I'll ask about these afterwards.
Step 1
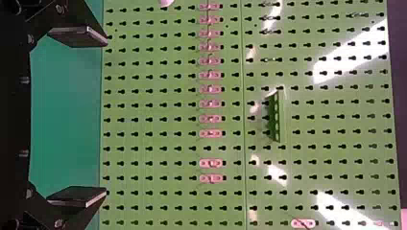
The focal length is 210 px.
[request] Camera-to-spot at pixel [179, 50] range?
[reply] 29.6 in
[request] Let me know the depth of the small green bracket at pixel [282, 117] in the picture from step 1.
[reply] 24.7 in
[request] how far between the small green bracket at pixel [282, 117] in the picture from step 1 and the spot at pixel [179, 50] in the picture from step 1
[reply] 16.8 in
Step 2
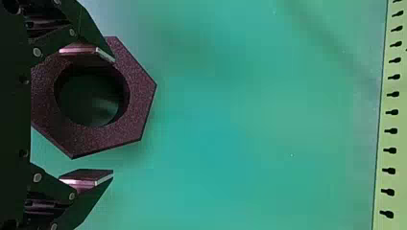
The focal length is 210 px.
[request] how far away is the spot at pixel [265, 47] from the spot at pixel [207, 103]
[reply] 7.1 in
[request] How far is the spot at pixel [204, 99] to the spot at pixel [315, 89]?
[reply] 10.7 in
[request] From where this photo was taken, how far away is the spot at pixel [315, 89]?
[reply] 18.5 in
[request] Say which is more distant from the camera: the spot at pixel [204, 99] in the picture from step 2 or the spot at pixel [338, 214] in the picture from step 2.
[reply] the spot at pixel [338, 214] in the picture from step 2
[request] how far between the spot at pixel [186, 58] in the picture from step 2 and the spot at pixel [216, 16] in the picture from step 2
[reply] 4.3 in
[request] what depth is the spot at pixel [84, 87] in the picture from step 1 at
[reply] 25.9 in
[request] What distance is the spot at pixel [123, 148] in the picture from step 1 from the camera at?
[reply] 28.8 in
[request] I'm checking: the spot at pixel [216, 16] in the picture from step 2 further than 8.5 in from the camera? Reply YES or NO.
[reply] YES
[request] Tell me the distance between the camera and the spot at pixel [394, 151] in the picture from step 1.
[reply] 26.6 in
